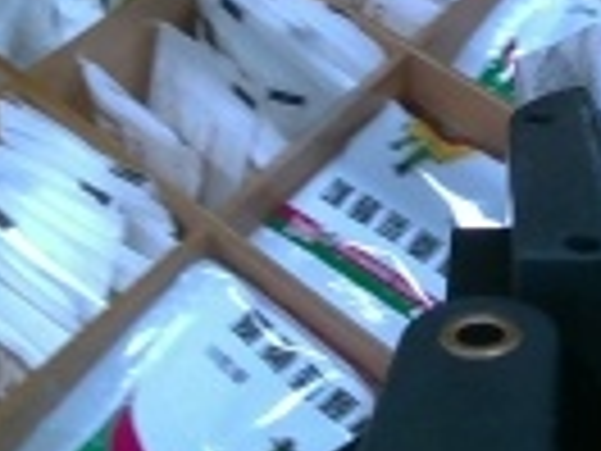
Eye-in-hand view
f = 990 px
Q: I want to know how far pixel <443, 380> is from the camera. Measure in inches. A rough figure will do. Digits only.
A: 3
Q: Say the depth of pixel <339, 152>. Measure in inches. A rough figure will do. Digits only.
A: 10
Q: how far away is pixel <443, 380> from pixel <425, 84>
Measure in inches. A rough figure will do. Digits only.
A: 8
